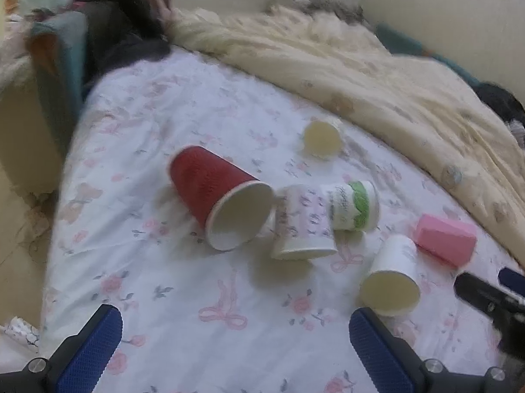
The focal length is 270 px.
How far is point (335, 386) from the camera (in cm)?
22.0
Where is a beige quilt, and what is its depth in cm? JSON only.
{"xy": [406, 100], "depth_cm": 54.4}
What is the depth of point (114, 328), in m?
0.10
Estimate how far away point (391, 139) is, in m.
0.48
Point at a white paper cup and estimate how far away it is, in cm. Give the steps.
Location: (302, 222)
Endpoints: (275, 222), (329, 222)
Span in the image = 329 − 275 = 54 px
Real span ≈ 5.7 cm
Depth = focal length × real span / span in the image = 270 × 5.7 / 54 = 28.5 cm
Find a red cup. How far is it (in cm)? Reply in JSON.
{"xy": [227, 200], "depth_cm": 25.1}
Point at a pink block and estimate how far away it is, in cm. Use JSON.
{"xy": [450, 240], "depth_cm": 30.3}
